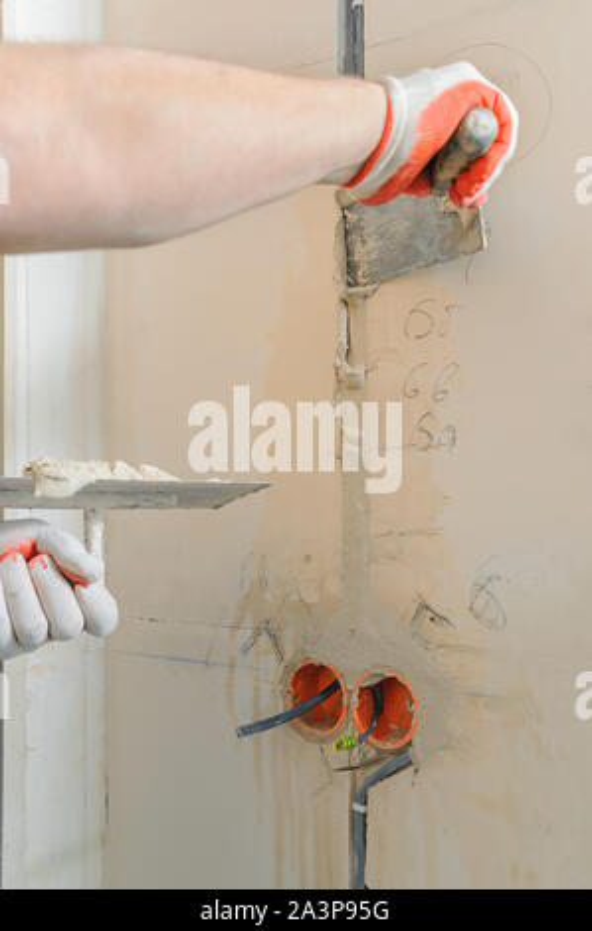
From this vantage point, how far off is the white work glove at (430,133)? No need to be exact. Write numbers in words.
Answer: One hundred six centimetres
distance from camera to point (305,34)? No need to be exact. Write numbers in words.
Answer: One hundred thirty-one centimetres
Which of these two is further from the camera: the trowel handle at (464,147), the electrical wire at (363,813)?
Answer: The electrical wire
